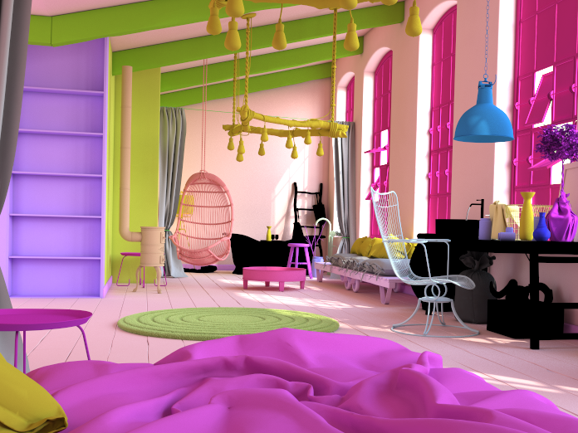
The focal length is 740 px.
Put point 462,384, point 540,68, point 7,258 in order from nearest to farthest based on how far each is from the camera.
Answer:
point 462,384, point 540,68, point 7,258

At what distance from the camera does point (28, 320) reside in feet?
10.9

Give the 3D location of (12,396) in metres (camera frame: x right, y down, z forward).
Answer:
(-0.66, 0.43, 1.78)

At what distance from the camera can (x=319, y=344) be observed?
2686 millimetres

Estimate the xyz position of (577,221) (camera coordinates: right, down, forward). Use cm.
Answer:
(227, 3, 568)

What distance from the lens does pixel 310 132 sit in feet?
32.3

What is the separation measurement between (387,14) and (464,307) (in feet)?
16.9

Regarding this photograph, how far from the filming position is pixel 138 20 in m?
7.83

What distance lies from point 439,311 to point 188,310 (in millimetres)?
2693

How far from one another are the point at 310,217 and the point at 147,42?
582cm

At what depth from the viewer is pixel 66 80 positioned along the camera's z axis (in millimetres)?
8684

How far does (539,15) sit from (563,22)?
0.48 metres

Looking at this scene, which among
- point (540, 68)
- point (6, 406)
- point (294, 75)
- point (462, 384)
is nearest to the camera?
point (6, 406)

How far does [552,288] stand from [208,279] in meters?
6.40

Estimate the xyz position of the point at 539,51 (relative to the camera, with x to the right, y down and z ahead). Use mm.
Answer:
(2468, -1624, 7198)

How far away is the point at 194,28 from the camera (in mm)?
9474

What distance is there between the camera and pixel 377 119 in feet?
40.4

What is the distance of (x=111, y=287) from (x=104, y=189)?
1.92 m

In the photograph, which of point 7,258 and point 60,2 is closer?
point 60,2

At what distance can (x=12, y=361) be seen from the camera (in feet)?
12.8

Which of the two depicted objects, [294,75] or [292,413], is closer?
[292,413]

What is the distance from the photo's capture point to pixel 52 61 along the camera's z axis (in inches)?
341

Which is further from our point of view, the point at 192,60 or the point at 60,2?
the point at 192,60
